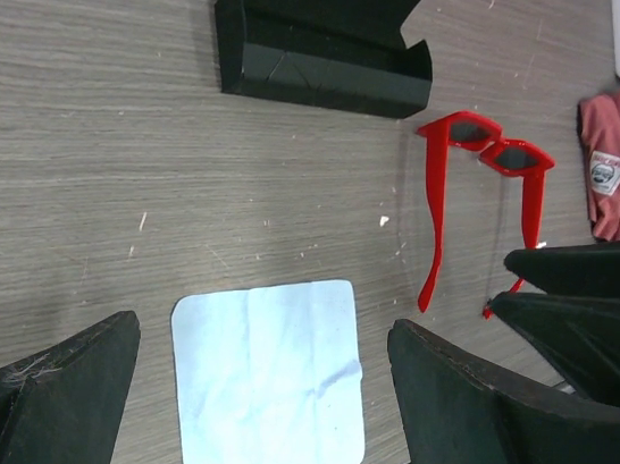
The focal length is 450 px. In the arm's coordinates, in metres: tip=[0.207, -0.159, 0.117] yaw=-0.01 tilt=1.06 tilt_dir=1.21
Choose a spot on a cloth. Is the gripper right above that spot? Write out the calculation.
Cloth: at (270, 371)
Where the gripper would land: (156, 318)
Offset right in the picture ≈ 0.075 m
Offset up in the picture ≈ -0.033 m
Picture right, in the arm's axes = (cos(yaw), sin(yaw)) = (cos(-0.01), sin(-0.01)) = (1.000, -0.010)
Picture up, in the arm's axes = (-sin(yaw), cos(yaw)) = (0.010, 1.000)
Move = offset right · picture right + offset up · picture up = 0.075 · (1.000, -0.010) + (-0.033) · (0.010, 1.000) = (0.075, -0.034) m
Target = tip + move = (0.207, -0.159) + (0.075, -0.034) = (0.282, -0.193) m
Distance to move = √(0.075² + (-0.034)²) = 0.082 m
Lined up (within 0.02 m)? 0.082 ≥ 0.02, so no
